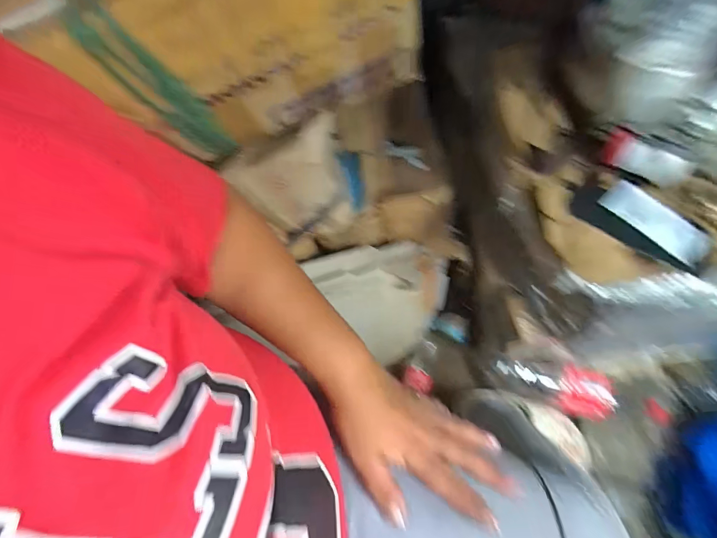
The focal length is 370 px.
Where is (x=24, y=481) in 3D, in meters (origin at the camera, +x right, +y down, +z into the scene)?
(-0.112, 0.071, 0.123)

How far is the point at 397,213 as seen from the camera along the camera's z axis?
55.0cm

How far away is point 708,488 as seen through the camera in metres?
0.59

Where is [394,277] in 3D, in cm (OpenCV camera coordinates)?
(6.1, 1.4, 62.9)

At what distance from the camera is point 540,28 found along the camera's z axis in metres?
0.60

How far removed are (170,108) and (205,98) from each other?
0.03m

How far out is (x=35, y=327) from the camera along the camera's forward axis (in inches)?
5.39

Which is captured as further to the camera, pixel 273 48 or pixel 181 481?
pixel 273 48

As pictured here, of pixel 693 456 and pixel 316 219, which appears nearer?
pixel 316 219

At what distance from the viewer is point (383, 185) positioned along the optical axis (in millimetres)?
552

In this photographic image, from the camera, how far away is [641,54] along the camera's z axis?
1.243 feet

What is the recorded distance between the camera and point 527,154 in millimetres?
427

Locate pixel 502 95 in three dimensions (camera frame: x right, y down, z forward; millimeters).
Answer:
(193, -232, 490)

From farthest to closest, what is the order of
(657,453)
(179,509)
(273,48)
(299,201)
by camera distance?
(657,453) > (299,201) > (273,48) > (179,509)

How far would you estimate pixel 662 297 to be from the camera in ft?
1.29

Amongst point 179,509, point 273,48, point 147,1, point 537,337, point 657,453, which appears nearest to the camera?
point 179,509

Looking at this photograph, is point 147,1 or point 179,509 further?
point 147,1

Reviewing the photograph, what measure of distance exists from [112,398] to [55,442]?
0.02m

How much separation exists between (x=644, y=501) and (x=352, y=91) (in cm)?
82.1

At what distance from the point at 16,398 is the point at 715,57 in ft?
2.00

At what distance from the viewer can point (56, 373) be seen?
0.13m

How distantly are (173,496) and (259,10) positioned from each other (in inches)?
12.89

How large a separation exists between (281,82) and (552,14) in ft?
1.53
